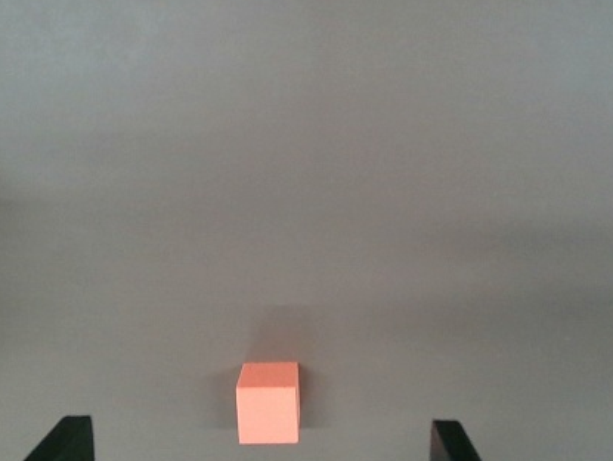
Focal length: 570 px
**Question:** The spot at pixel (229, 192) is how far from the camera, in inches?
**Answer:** ~23.0 in

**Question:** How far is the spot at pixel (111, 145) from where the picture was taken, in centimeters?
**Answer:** ~57.3 cm

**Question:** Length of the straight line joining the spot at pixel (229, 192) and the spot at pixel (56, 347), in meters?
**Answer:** ~0.261 m

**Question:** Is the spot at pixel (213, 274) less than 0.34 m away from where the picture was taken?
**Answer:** Nope

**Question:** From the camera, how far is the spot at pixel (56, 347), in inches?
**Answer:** ~24.7 in

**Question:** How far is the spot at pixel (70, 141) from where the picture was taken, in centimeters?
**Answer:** ~57.2 cm

